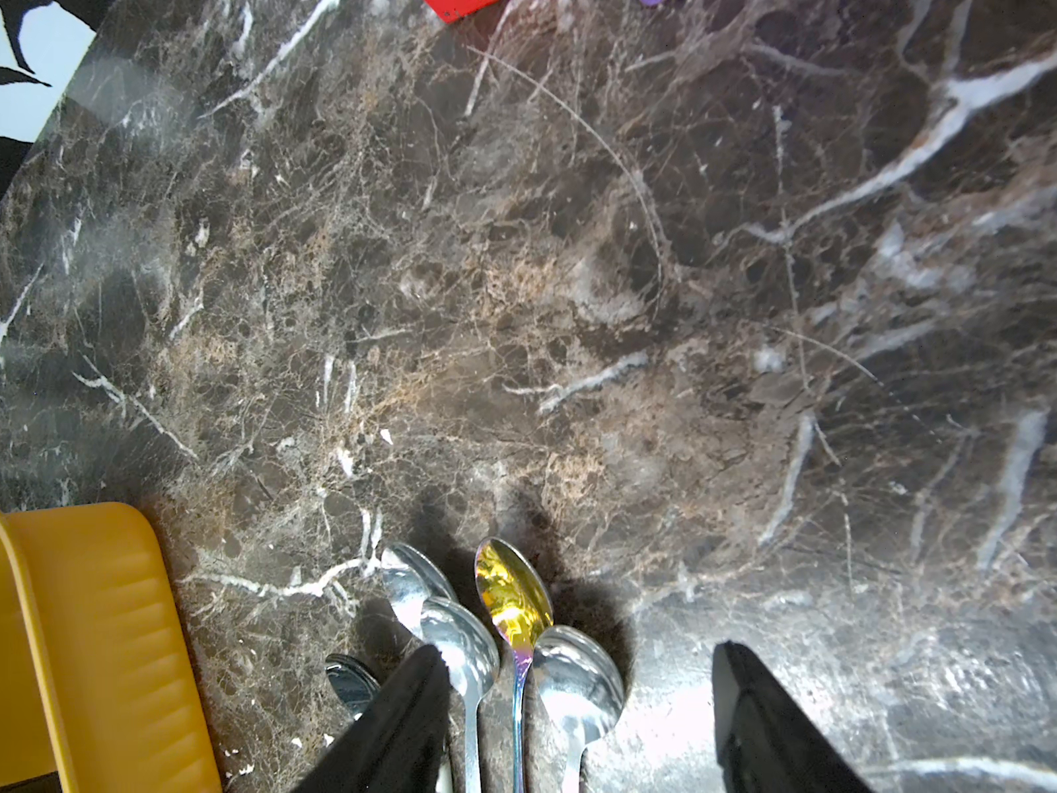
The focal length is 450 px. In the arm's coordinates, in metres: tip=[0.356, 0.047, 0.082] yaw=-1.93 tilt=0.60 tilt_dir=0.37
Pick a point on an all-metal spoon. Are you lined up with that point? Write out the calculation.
All-metal spoon: pixel (452, 626)
Spot straight below the gripper: (663, 553)
Offset right in the picture ≈ -0.082 m
Offset up in the picture ≈ -0.035 m
Picture right, in the arm's axes = (cos(yaw), sin(yaw)) = (cos(-1.93), sin(-1.93)) = (-0.352, -0.936)
Picture up, in the arm's axes = (-sin(yaw), cos(yaw)) = (0.936, -0.352)
Move = offset right · picture right + offset up · picture up = -0.082 · (-0.352, -0.936) + (-0.035) · (0.936, -0.352) = (-0.004, 0.089) m
Goal = tip + move = (0.356, 0.047) + (-0.004, 0.089) = (0.352, 0.136) m
Distance to move = √((-0.004)² + 0.089²) = 0.089 m
Lined up (within 0.02 m)? 0.089 ≥ 0.02, so no
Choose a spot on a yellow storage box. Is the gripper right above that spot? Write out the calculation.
Yellow storage box: pixel (73, 695)
Spot straight below the gripper: (663, 553)
Offset right in the picture ≈ -0.300 m
Offset up in the picture ≈ -0.095 m
Picture right, in the arm's axes = (cos(yaw), sin(yaw)) = (cos(-1.93), sin(-1.93)) = (-0.352, -0.936)
Picture up, in the arm's axes = (-sin(yaw), cos(yaw)) = (0.936, -0.352)
Move = offset right · picture right + offset up · picture up = -0.300 · (-0.352, -0.936) + (-0.095) · (0.936, -0.352) = (0.017, 0.314) m
Goal = tip + move = (0.356, 0.047) + (0.017, 0.314) = (0.373, 0.361) m
Distance to move = √(0.017² + 0.314²) = 0.314 m
Lined up (within 0.02 m)? 0.314 ≥ 0.02, so no
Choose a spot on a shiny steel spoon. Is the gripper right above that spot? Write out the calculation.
Shiny steel spoon: pixel (579, 686)
Spot straight below the gripper: (663, 553)
Offset right in the picture ≈ -0.026 m
Offset up in the picture ≈ -0.044 m
Picture right, in the arm's axes = (cos(yaw), sin(yaw)) = (cos(-1.93), sin(-1.93)) = (-0.352, -0.936)
Picture up, in the arm's axes = (-sin(yaw), cos(yaw)) = (0.936, -0.352)
Move = offset right · picture right + offset up · picture up = -0.026 · (-0.352, -0.936) + (-0.044) · (0.936, -0.352) = (-0.032, 0.040) m
Goal = tip + move = (0.356, 0.047) + (-0.032, 0.040) = (0.324, 0.087) m
Distance to move = √((-0.032)² + 0.040²) = 0.051 m
Lined up (within 0.02 m)? 0.051 ≥ 0.02, so no
